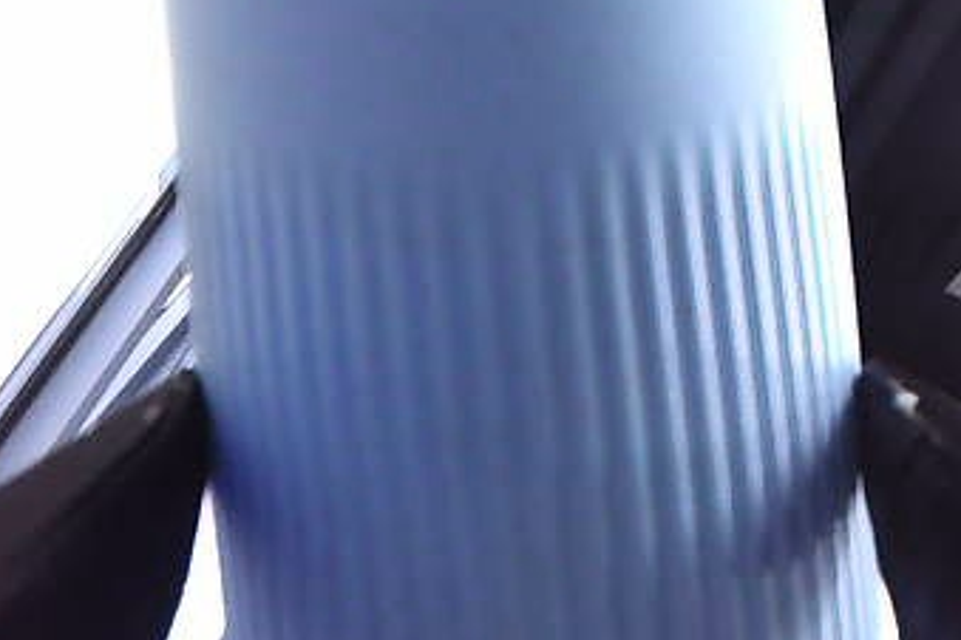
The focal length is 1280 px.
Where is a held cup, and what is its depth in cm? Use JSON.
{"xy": [497, 120], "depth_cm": 9.9}
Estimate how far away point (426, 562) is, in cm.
10.7
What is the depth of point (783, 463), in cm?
11.4
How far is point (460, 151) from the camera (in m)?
0.10
